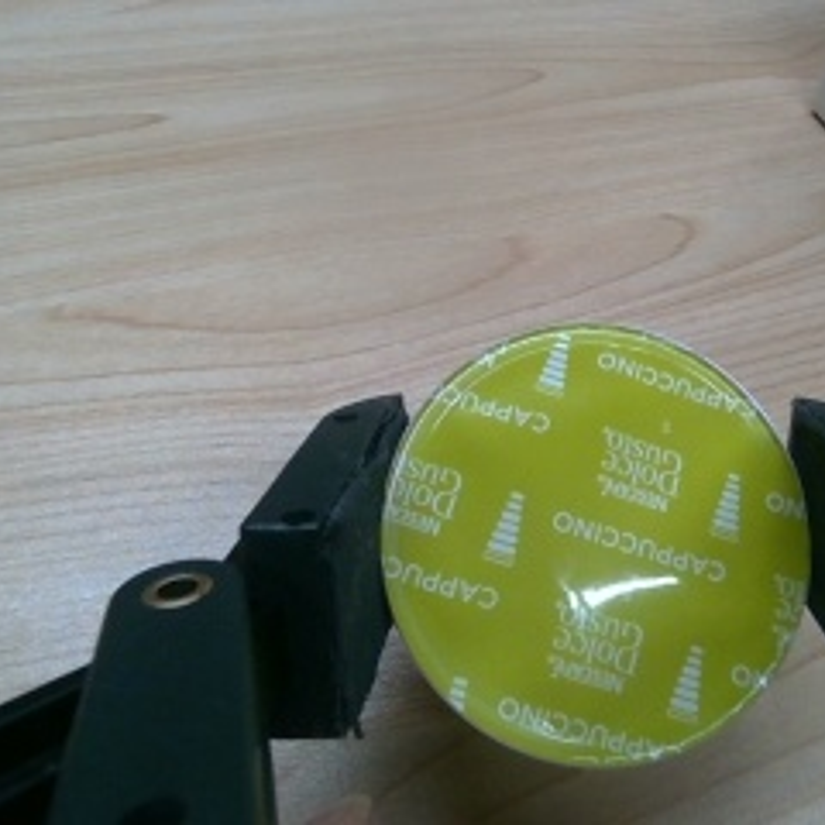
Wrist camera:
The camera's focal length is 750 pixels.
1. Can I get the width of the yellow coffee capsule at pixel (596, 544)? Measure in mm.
I'd say 49 millimetres.
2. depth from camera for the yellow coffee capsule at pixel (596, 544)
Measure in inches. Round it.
Close to 3 inches.
